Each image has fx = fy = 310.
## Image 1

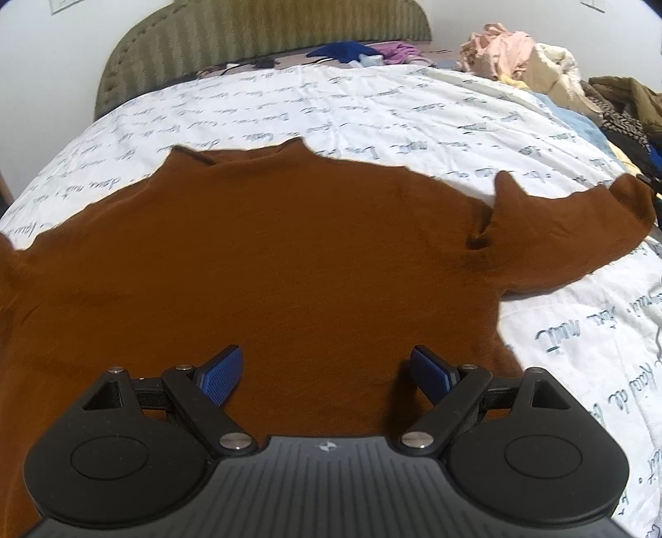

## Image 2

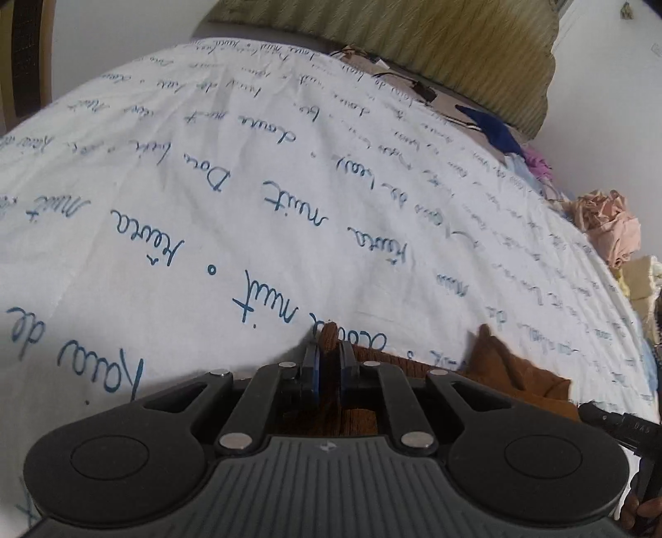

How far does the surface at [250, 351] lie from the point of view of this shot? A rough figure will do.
5 in.
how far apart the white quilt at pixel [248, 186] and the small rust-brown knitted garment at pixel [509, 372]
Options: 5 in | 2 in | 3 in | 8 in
8 in
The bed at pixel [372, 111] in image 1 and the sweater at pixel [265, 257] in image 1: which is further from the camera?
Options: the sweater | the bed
the bed
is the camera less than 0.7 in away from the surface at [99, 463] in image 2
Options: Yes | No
No
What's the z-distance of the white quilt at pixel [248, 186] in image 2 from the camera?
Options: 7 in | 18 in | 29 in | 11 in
7 in
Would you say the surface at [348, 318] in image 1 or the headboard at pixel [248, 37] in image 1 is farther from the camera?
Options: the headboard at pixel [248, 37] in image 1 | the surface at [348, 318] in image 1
the headboard at pixel [248, 37] in image 1
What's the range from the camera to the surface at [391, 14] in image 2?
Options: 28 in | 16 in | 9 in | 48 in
28 in
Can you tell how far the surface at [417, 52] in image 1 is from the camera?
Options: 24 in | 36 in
36 in
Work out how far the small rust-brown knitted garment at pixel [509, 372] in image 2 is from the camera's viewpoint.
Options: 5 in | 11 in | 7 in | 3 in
7 in
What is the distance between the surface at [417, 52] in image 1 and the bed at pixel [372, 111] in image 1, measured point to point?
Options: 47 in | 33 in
33 in
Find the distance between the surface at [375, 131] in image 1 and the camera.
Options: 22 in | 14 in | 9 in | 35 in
14 in
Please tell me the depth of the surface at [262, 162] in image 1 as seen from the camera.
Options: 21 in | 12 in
12 in
